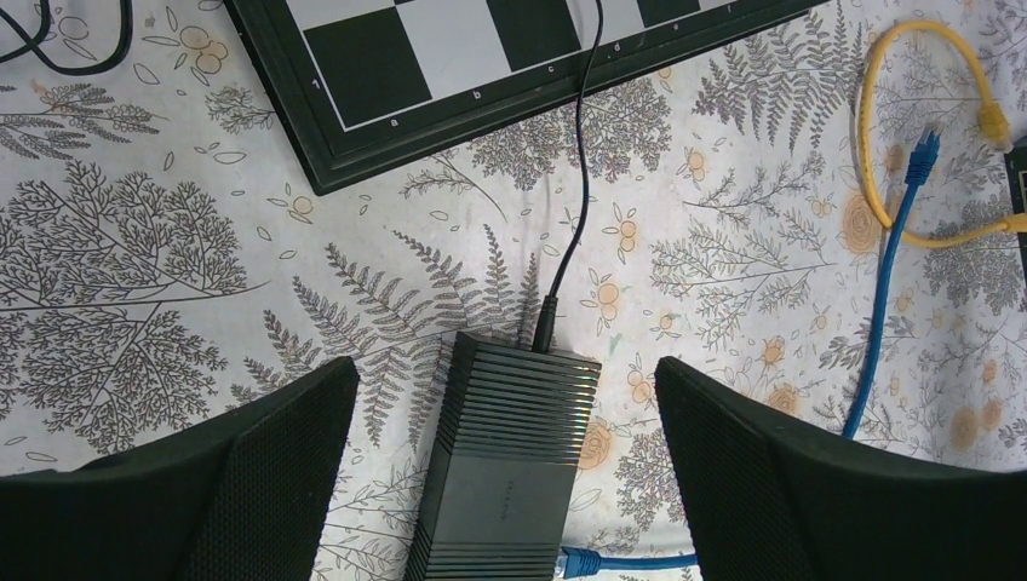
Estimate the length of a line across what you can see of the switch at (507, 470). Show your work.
Actual size: about 6.8 cm
Endpoints: (431, 454), (572, 484)
Apparent size = sqrt((572 - 431)^2 + (484 - 454)^2) = 144 px
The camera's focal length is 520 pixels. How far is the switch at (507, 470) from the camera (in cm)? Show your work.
Distance = focal length * actual size / apparent size = 520 * 6.8 / 144 = 24.6 cm
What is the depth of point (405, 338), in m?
0.24
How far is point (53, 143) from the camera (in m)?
0.18
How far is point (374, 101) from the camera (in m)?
0.19
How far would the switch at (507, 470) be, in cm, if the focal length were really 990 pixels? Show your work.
Distance = focal length * actual size / apparent size = 990 * 6.8 / 144 = 46.8 cm
